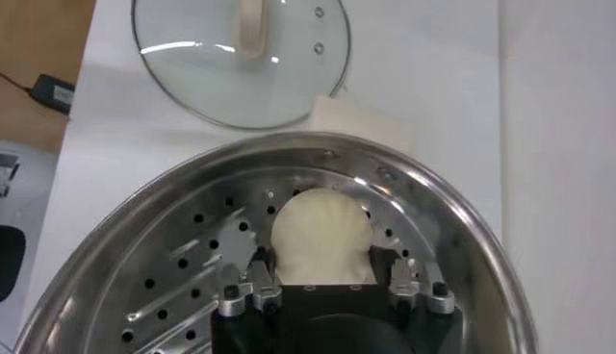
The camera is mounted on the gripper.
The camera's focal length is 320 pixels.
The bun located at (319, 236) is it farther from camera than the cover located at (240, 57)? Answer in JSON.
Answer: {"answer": false}
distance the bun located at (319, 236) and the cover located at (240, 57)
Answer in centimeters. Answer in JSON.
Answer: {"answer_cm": 29.6}
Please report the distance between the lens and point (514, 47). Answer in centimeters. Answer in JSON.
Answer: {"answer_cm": 51.6}
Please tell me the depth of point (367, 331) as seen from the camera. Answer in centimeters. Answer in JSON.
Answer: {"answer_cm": 13.0}
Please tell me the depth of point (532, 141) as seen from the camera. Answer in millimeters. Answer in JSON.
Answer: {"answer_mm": 465}
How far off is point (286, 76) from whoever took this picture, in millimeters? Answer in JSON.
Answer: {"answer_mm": 425}
